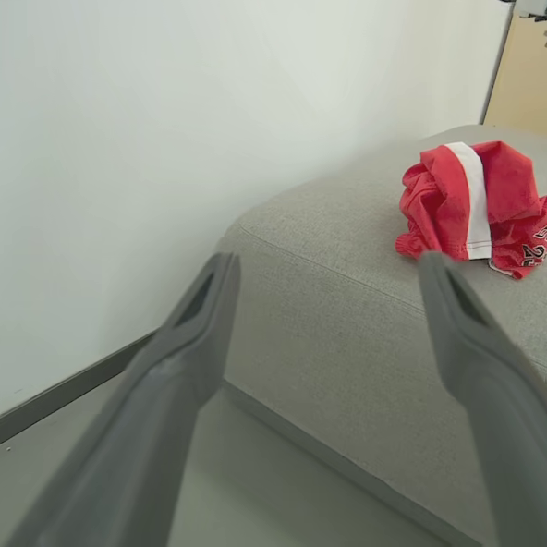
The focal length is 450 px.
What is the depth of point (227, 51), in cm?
72.5
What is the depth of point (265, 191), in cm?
92.8
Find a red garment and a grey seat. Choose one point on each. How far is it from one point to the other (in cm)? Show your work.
Red garment: pixel (475, 208), depth ≈ 46.7 cm
Grey seat: pixel (332, 368), depth ≈ 51.7 cm
Difference across the image ≈ 23.5 cm
Depth difference = 51.7 − 46.7 = 5.0 cm
Straight-line distance = √(difference across the image² + depth difference²) = √(23.5² + 5.0²) = 24.0 cm
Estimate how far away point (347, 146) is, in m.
1.13
